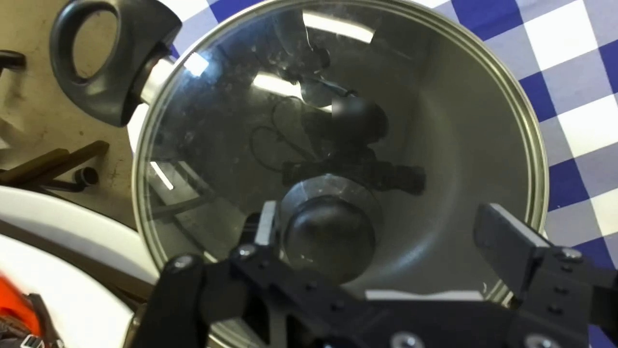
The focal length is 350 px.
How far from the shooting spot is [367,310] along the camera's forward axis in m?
0.083

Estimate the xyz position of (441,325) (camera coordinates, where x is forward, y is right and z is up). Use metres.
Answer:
(0.087, 0.032, -0.037)

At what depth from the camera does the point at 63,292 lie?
2.007ft

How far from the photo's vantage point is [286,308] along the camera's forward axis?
9.1 cm

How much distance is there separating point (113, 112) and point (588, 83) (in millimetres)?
364

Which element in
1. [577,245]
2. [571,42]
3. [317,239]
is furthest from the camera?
[577,245]

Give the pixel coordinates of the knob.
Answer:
(331, 239)

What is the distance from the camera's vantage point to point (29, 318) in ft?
2.002

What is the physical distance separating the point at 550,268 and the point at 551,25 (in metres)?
0.263

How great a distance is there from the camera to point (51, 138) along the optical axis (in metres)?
1.177

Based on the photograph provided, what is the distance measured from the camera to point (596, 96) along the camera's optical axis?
0.971 feet

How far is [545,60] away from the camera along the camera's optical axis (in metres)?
0.292

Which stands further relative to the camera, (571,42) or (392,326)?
(571,42)

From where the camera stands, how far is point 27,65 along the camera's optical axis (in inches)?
44.05

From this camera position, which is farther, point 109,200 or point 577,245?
point 109,200

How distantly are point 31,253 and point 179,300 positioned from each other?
27.24 inches

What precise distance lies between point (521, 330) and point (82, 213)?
0.832 meters

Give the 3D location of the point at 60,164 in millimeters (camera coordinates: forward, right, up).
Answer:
(960, -679, 30)

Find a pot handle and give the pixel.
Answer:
(112, 62)

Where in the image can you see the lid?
[434,112]
